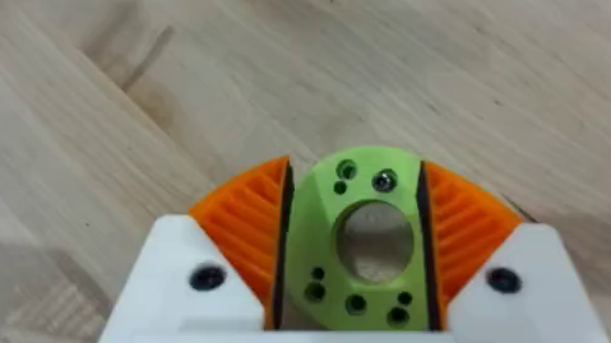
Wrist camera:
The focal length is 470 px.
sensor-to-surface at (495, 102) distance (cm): 23
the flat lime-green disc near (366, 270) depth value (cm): 22
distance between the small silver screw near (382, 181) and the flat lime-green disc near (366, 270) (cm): 4
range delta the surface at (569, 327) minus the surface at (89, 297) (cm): -14
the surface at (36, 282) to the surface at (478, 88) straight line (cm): 26
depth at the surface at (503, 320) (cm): 12
